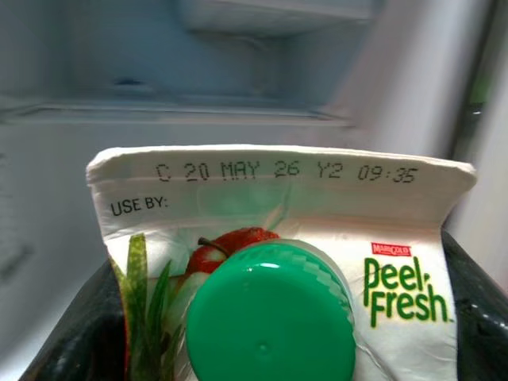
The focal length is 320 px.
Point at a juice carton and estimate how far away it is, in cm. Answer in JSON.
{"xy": [277, 262], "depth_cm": 6.0}
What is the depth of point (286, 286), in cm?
5.9
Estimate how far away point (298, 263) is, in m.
0.061
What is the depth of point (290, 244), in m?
0.066
